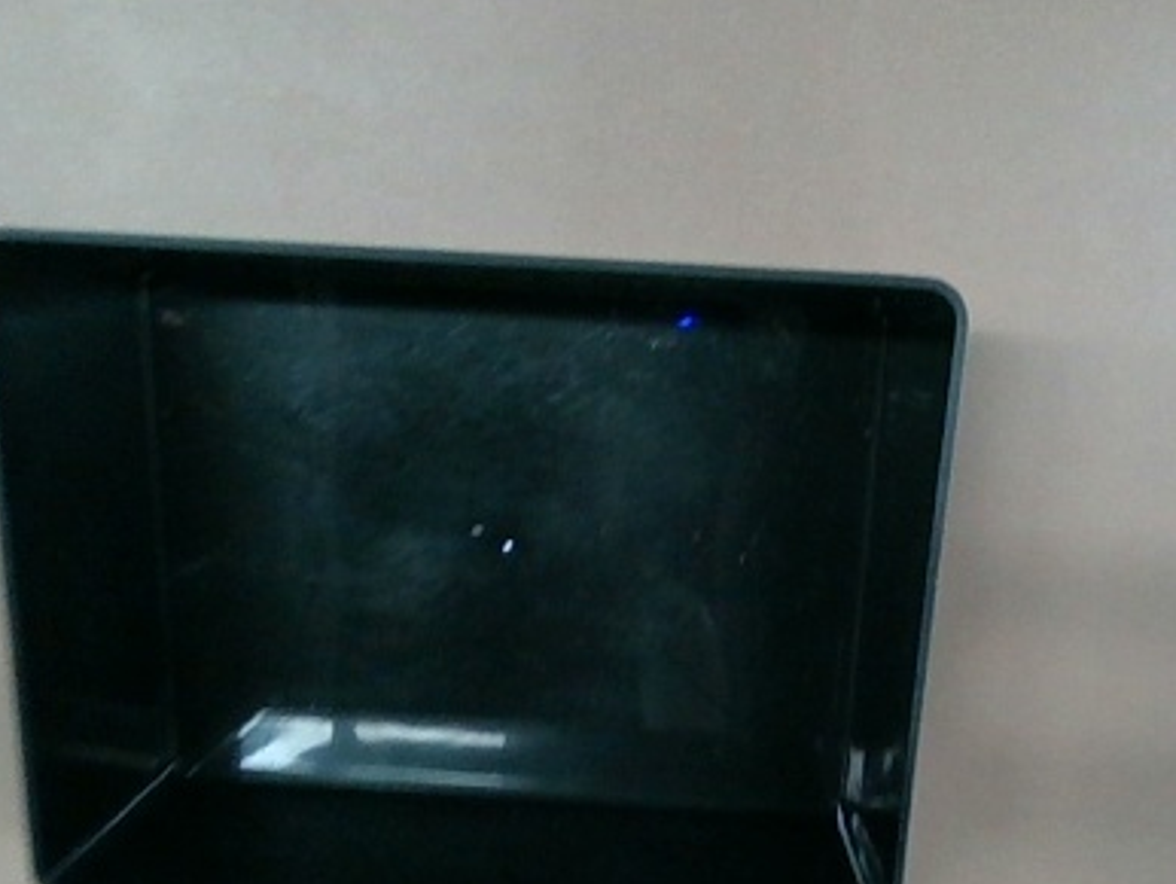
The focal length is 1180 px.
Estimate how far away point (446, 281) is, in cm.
44.6
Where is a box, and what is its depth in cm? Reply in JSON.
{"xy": [458, 586], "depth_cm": 50.1}
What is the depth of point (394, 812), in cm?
50.8
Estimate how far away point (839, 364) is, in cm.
47.6
